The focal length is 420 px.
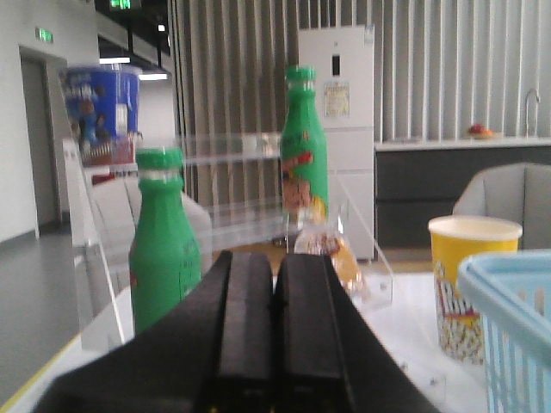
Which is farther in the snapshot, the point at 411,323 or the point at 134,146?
the point at 411,323

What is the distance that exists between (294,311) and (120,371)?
0.035m

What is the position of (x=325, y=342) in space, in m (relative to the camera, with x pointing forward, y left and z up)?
(0.078, -0.009, -0.029)

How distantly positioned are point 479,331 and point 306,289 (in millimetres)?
575

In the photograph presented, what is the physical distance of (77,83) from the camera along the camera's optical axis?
470mm

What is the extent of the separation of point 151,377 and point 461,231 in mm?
622

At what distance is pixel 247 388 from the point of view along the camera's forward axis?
71 mm

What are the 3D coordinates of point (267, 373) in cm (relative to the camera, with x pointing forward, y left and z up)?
(7.2, 0.2, -3.2)

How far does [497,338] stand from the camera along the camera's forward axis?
0.377 meters

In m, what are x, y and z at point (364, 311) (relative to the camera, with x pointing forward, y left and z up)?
(0.532, -0.111, -0.156)

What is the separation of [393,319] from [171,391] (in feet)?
2.383

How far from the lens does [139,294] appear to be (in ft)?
1.278

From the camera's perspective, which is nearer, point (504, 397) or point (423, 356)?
point (504, 397)

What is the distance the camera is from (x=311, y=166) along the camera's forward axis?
569 millimetres

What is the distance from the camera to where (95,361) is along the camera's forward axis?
69mm

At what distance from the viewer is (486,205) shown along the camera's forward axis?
1728 millimetres

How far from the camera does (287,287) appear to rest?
95 mm

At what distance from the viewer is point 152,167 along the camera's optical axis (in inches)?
15.02

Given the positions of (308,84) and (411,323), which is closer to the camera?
(308,84)

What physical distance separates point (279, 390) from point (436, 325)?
27.89 inches

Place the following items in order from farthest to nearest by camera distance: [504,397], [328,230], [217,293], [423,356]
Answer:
1. [423,356]
2. [328,230]
3. [504,397]
4. [217,293]

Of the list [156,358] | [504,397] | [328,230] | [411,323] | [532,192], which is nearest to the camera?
[156,358]

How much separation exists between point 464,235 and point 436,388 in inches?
7.81
